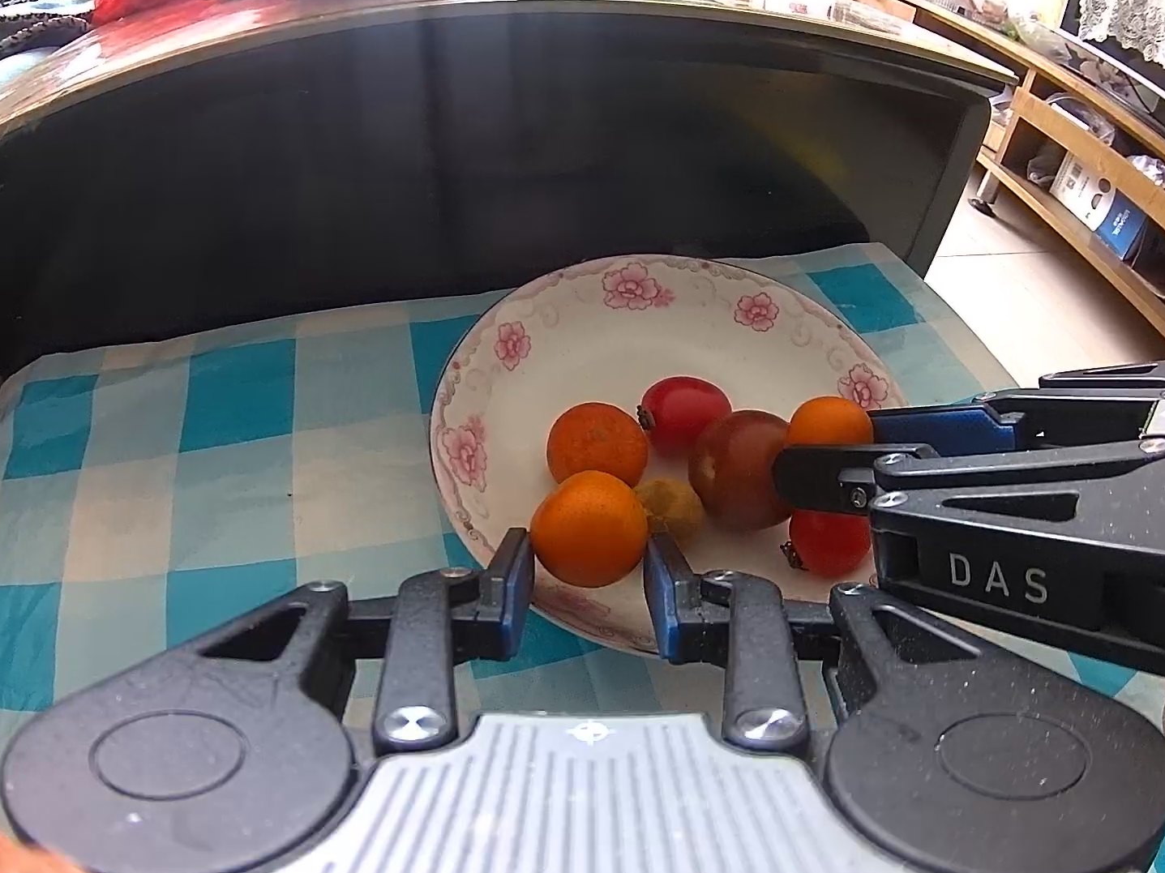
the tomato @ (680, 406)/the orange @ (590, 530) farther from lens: tomato
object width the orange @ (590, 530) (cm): 3
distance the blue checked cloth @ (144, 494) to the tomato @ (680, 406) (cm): 22
